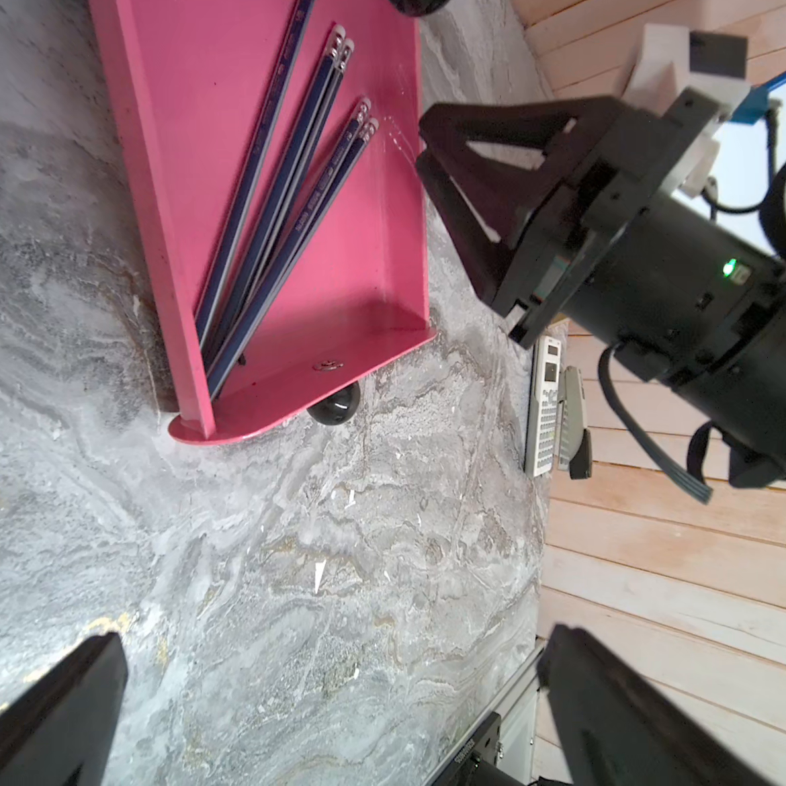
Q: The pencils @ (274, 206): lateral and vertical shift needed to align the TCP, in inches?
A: left 1.1 and up 2.6
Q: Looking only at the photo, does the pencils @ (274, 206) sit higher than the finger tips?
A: yes
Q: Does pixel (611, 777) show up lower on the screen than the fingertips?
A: yes
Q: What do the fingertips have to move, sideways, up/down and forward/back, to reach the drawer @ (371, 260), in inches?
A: right 0.9, up 1.2 and forward 8.5
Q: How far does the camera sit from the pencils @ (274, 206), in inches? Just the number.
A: 8.3
